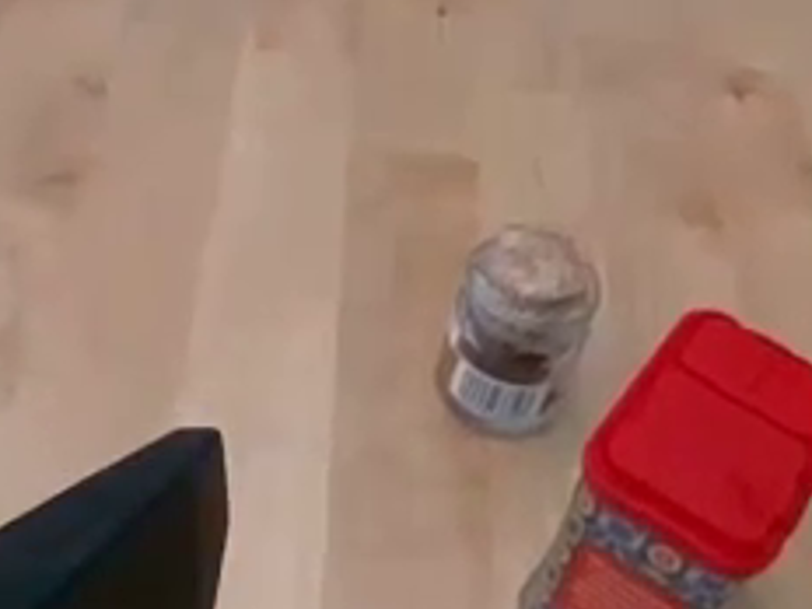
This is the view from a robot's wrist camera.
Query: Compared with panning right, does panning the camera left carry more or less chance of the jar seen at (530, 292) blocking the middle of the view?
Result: less
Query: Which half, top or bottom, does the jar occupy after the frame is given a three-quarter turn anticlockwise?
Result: bottom
